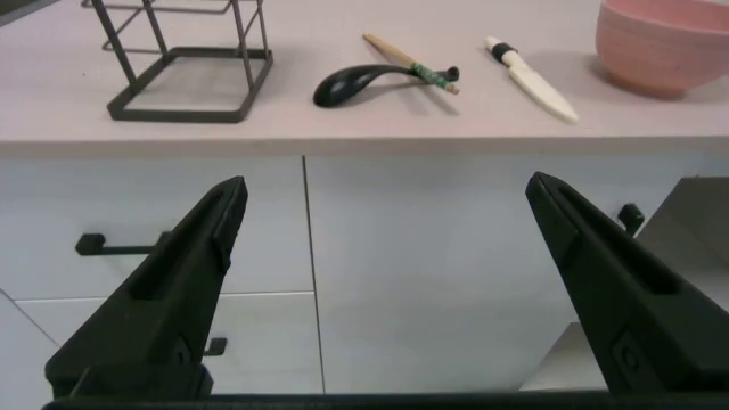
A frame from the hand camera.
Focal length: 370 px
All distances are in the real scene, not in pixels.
Between the point at 64,216 and the point at 139,352, what's the distance?
403 millimetres
Estimate depth: the point at 64,216.
372 millimetres
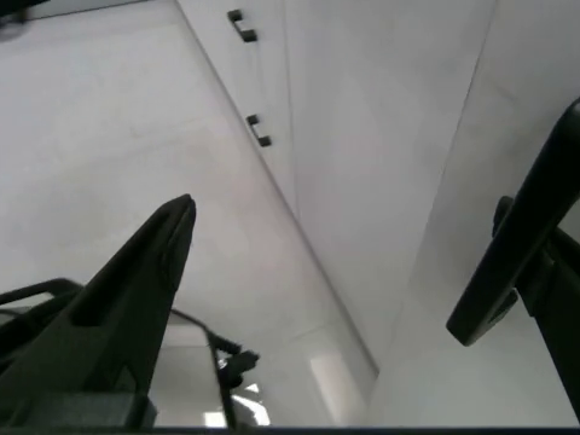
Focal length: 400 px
Between the point at 324,148 and the point at 178,23, what's the distance?
1327 millimetres
Estimate depth: the point at 324,148.
486 millimetres
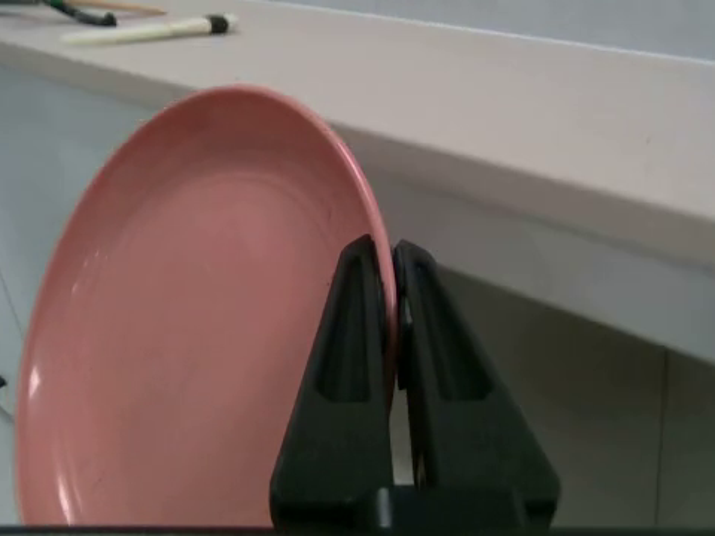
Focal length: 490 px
Between the point at 413,350 and the point at 219,368, what's the distance?
90 millimetres
Estimate depth: the point at 413,350.
92 millimetres
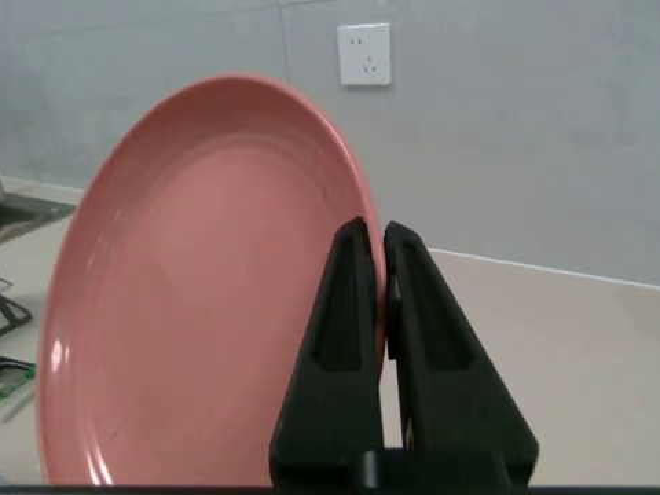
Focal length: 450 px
Between the point at 622,267 and the point at 622,289, what's the distance?
54 millimetres
Estimate depth: the point at 622,289.
586 millimetres
